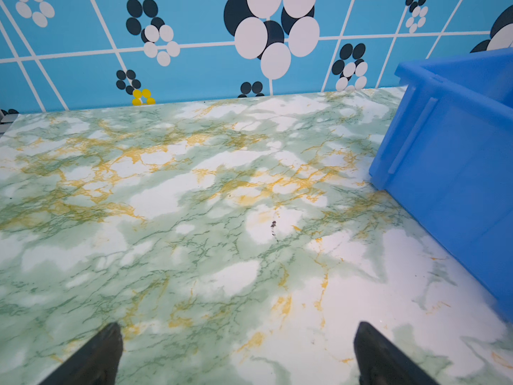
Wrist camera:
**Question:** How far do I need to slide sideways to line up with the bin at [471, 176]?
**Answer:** Roughly 0.187 m to the right for the bin at [471, 176].

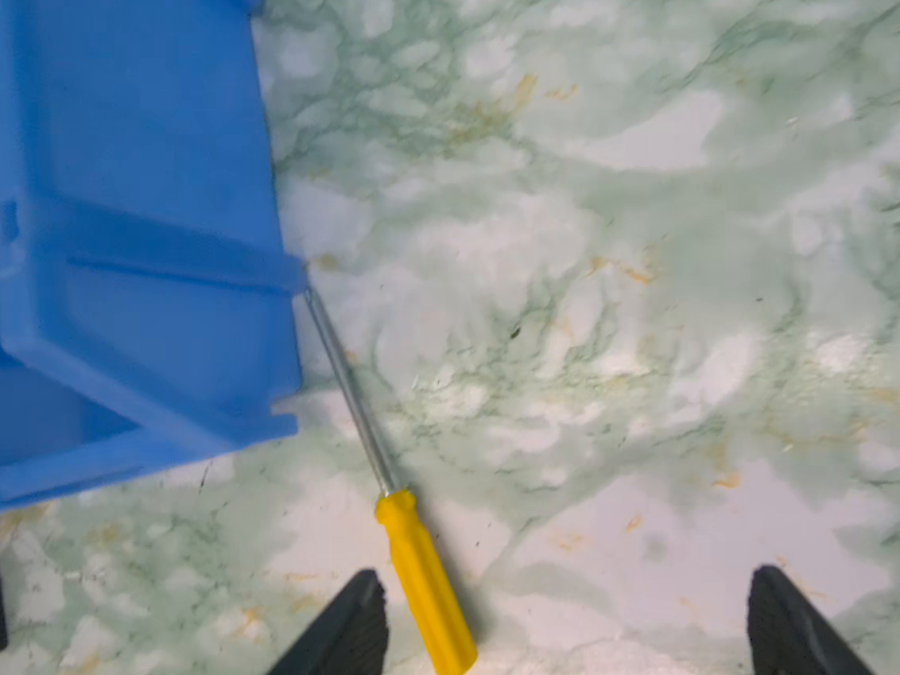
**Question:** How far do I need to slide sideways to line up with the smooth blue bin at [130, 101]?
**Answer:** Roughly 0.141 m to the left for the smooth blue bin at [130, 101].

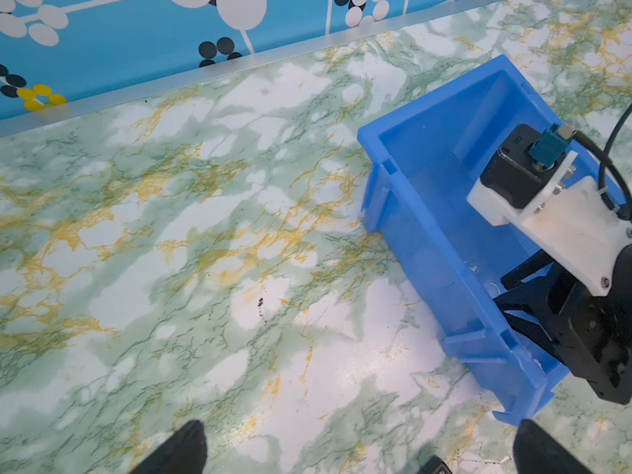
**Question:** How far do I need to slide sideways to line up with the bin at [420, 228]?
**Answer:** Roughly 0.051 m to the right for the bin at [420, 228].

